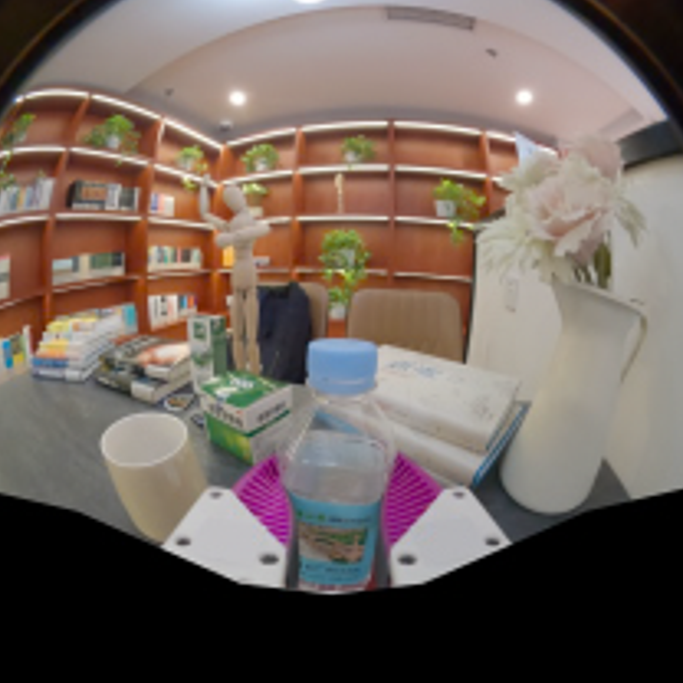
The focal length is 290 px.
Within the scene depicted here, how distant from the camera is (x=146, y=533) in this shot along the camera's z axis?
0.15 m

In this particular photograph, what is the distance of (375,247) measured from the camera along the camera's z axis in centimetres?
220.5

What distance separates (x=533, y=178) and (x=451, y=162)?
2.23m

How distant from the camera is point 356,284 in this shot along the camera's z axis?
2.12m

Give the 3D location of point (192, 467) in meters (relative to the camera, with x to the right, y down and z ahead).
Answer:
(-0.110, 0.095, 0.177)

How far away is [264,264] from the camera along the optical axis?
2.41 meters

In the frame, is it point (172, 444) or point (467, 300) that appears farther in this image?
point (467, 300)

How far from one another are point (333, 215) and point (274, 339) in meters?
1.48

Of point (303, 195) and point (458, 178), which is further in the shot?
point (303, 195)

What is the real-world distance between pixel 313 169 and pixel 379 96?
838 millimetres

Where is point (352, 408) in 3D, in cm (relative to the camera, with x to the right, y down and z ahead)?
(0.4, 2.4, 10.2)

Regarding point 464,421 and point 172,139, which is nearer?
point 464,421

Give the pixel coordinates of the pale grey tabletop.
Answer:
(47, 461)

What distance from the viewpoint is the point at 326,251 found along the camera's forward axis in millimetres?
2191

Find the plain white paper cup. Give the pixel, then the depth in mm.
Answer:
[152, 471], 144 mm

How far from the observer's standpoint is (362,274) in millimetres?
2089

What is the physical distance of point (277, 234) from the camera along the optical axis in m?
2.35

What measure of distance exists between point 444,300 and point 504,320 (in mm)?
234

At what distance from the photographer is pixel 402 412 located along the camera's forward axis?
11.12 inches

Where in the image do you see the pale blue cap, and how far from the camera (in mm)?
(343, 366), 98 mm
